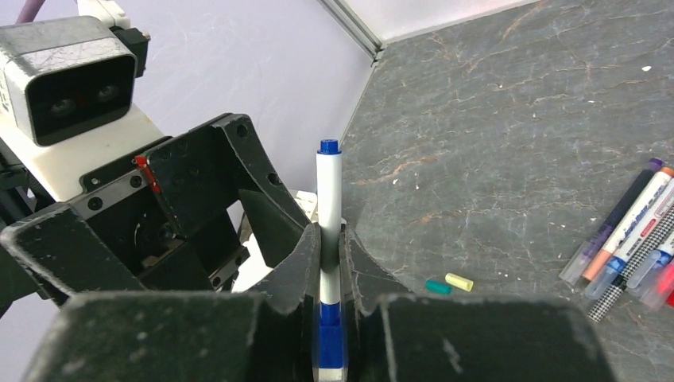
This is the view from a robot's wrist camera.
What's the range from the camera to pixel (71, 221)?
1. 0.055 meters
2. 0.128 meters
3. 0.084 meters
2
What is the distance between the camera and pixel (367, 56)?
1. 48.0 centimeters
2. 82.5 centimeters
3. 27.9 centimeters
2
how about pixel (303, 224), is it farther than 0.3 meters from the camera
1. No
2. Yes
1
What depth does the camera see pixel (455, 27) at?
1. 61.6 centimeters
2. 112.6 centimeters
1
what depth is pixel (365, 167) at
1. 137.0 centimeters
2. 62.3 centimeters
2
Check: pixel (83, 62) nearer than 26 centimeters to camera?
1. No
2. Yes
2
